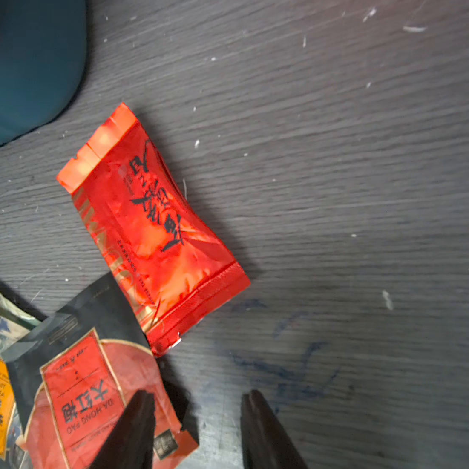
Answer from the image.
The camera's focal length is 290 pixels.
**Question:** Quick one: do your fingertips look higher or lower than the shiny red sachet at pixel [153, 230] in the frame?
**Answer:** lower

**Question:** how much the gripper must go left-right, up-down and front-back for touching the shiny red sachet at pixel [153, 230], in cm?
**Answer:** left: 2.4 cm; up: 3.5 cm; forward: 5.2 cm

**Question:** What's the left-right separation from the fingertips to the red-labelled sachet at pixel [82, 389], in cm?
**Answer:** left: 5.7 cm

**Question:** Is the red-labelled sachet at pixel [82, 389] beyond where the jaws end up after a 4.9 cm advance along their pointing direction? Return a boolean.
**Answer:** false

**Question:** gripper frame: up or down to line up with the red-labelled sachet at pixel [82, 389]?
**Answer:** down

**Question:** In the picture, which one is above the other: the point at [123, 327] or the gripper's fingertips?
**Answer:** the point at [123, 327]

